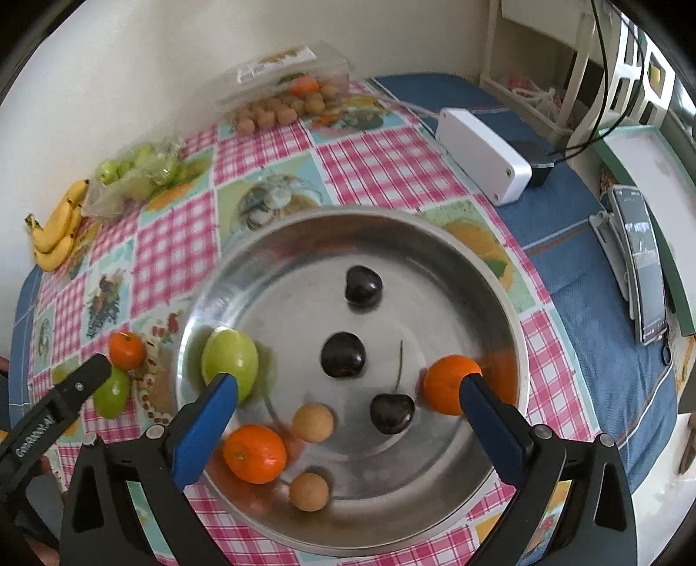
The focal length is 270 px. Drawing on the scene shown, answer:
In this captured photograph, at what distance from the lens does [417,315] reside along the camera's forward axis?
18.2cm

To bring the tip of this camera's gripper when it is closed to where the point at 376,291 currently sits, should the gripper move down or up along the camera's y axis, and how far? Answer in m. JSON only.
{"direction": "up", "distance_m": 0.041}

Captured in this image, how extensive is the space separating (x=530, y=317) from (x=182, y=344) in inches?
10.18

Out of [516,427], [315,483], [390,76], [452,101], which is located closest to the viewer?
[516,427]

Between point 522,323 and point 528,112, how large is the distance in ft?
1.293

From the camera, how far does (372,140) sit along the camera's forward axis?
0.846 ft

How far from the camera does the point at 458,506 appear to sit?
106mm

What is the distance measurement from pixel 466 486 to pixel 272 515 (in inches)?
4.69

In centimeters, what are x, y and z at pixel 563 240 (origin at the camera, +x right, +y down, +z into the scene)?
(21.2, -5.7, 19.2)

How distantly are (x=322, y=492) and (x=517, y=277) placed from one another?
0.211m

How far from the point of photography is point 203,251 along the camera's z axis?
22.7cm

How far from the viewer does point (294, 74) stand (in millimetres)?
221

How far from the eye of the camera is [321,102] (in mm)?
282

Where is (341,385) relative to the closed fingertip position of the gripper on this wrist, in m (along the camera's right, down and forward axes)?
(-0.004, 0.021, 0.043)

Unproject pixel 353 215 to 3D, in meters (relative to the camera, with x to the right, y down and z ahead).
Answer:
(0.005, -0.059, 0.183)

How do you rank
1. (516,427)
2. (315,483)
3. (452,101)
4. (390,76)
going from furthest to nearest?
1. (390,76)
2. (452,101)
3. (315,483)
4. (516,427)

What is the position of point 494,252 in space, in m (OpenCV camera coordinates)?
(0.123, -0.039, 0.195)

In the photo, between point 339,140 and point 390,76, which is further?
point 390,76

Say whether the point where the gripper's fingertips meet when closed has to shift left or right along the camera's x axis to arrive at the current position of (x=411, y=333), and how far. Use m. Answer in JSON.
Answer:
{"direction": "right", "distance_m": 0.043}

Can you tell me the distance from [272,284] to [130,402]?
0.612ft

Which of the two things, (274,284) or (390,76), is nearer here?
(274,284)

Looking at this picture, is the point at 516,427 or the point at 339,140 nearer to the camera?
the point at 516,427

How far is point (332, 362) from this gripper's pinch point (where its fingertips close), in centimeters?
2.9

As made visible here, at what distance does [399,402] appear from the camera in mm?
145

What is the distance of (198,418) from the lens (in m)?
0.072

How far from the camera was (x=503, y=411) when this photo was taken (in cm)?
7.3

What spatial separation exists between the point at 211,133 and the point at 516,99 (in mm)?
522
